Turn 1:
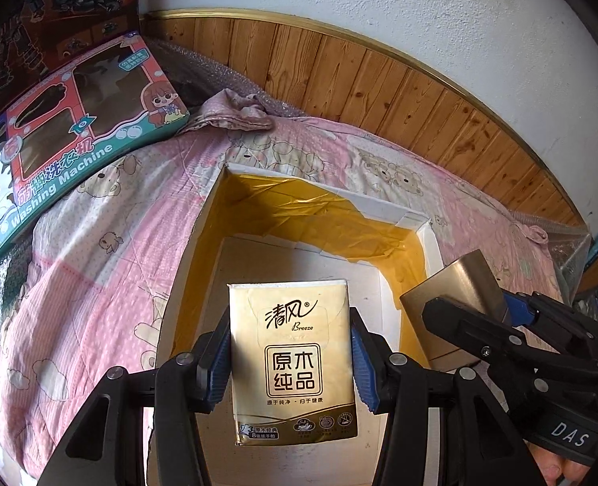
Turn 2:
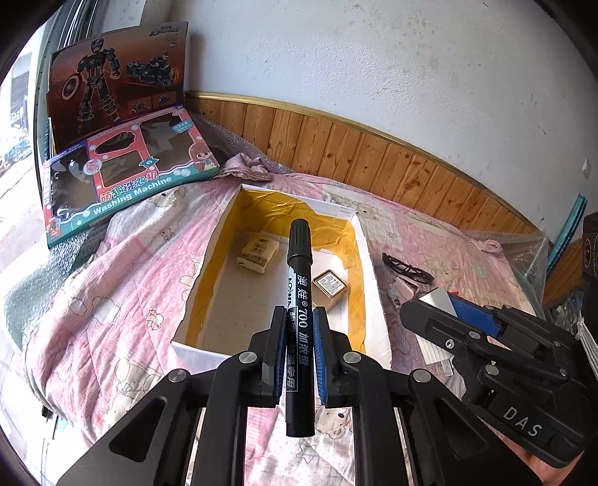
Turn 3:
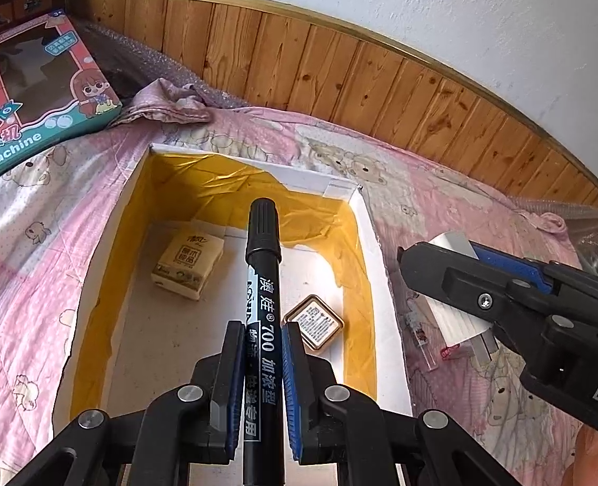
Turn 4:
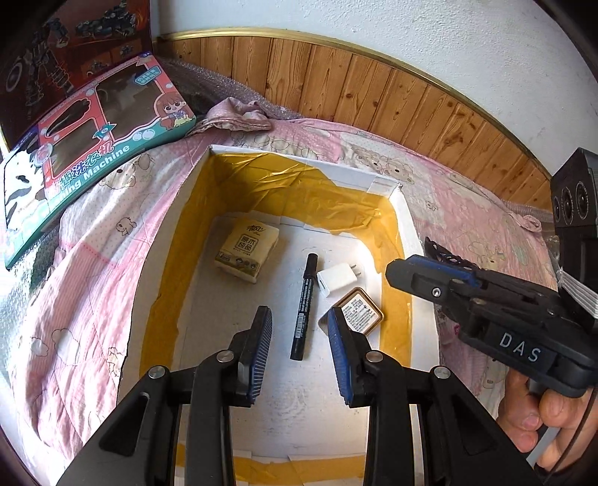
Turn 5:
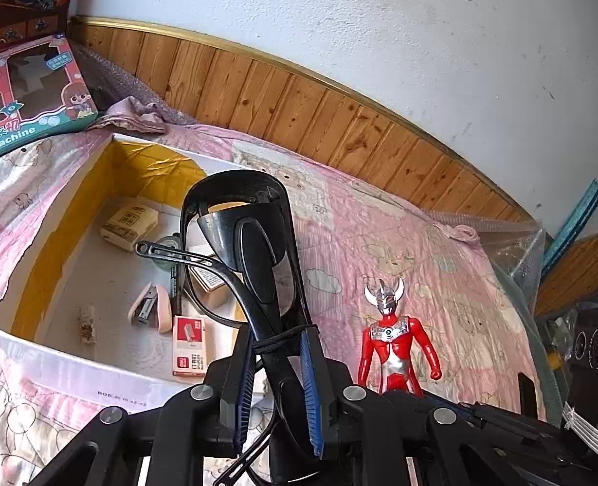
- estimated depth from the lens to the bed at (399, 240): 28in
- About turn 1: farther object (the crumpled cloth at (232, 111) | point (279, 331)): The crumpled cloth at (232, 111)
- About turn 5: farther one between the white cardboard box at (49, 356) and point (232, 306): Point (232, 306)
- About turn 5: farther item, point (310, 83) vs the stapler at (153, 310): Point (310, 83)
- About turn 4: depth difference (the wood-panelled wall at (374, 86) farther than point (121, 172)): 5in
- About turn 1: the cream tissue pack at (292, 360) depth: 4in
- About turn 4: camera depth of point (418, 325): 7in
